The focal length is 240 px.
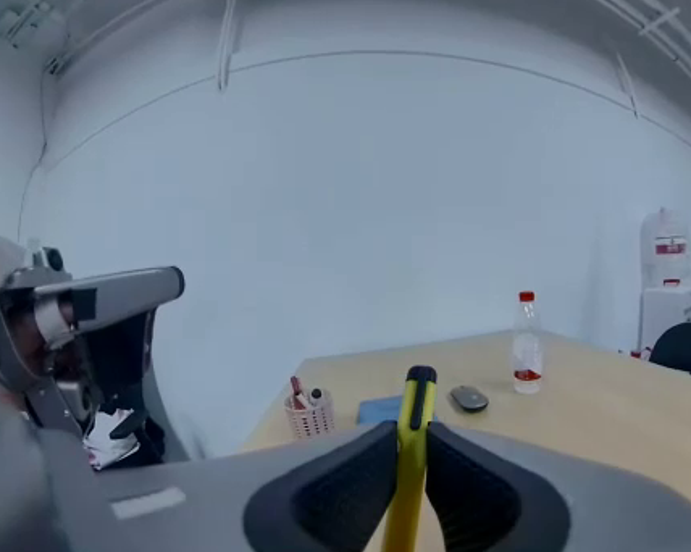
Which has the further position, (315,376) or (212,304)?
(212,304)

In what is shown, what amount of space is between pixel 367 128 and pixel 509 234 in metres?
0.743

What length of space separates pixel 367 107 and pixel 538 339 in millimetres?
1059

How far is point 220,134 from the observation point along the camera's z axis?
1.015 meters

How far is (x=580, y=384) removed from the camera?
34.0cm

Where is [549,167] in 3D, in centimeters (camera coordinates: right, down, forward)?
(90.9, -55.7, 85.0)

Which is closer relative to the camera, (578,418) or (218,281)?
(578,418)

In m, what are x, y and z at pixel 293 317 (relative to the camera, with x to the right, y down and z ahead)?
(-0.211, 0.159, 0.982)

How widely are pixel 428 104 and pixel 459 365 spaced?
3.474ft

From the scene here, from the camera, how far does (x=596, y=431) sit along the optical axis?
0.671 ft

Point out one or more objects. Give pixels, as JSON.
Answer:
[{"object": "utility knife", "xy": [406, 470]}]

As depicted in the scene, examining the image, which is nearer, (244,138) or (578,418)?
(578,418)

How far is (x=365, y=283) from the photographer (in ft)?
3.123

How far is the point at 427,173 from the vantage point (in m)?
0.921

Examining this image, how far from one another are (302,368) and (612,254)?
1600 mm

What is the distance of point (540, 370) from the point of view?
371mm

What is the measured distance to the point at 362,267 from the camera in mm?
953

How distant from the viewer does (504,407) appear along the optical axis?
365mm
